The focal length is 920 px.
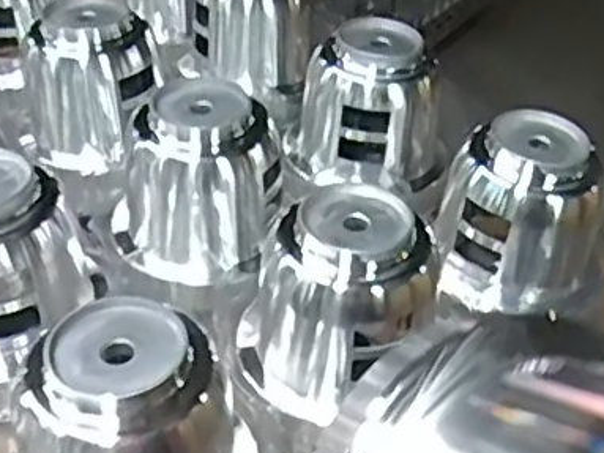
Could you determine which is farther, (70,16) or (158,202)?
(70,16)

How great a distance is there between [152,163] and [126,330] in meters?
0.12

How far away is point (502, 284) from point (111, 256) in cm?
18.3

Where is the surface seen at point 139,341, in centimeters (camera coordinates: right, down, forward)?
(-5.4, 3.8, 30.7)

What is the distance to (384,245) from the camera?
1.142ft

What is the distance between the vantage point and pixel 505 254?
0.41 meters

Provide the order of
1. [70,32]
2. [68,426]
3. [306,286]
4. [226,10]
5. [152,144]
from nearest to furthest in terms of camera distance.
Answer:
[68,426] < [306,286] < [152,144] < [70,32] < [226,10]

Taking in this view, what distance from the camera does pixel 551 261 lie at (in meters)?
0.42

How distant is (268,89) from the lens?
568 millimetres

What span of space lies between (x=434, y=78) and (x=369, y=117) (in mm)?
43

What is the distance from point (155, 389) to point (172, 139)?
141 millimetres

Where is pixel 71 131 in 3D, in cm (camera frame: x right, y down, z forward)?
(-12.4, -5.1, 50.4)

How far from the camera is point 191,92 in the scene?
1.419 feet

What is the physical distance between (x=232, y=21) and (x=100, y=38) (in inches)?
3.64

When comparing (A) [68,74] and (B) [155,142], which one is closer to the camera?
(B) [155,142]

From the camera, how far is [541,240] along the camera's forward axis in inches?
16.18

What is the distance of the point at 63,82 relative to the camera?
48.9cm

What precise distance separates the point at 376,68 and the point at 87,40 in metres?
0.15

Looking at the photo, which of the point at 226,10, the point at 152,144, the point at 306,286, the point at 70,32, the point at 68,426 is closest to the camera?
the point at 68,426

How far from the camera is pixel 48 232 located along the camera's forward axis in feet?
1.26

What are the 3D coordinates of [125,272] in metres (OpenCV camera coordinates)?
(-0.083, 0.021, 0.436)

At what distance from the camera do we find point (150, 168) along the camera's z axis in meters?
0.41

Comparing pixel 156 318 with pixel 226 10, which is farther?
pixel 226 10
